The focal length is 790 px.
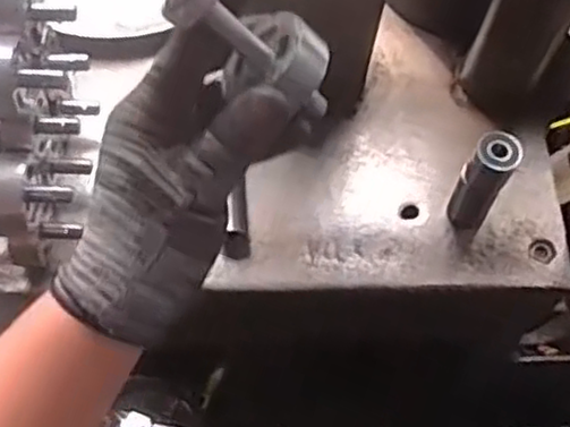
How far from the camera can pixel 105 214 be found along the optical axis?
1.191ft

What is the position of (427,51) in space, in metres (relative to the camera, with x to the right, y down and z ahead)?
(0.124, -0.141, 0.692)

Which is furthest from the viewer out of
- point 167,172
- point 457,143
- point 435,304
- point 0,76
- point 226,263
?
point 435,304

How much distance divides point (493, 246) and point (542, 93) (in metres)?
0.14

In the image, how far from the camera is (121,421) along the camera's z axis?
81.0 centimetres

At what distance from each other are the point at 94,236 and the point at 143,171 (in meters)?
0.04

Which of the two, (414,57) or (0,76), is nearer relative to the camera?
(0,76)

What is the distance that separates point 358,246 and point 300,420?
424 mm

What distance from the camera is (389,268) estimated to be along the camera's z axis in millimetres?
594

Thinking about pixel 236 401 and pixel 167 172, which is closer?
pixel 167 172

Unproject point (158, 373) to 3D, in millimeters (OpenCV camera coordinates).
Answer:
(-152, 192, 944)

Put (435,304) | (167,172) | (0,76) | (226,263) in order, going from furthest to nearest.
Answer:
(435,304)
(226,263)
(0,76)
(167,172)

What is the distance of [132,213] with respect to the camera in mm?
357

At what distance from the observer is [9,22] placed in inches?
19.38

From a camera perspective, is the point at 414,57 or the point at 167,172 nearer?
the point at 167,172

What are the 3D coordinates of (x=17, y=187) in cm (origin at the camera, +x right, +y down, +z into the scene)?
(-16.9, -1.7, 49.6)

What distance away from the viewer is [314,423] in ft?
3.14

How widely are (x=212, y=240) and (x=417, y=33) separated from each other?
391mm

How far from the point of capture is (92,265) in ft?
1.19

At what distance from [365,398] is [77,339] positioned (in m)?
0.63

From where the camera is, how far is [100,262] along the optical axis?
0.36m

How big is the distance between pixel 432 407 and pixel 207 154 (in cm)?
65.7

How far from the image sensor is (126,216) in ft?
1.18
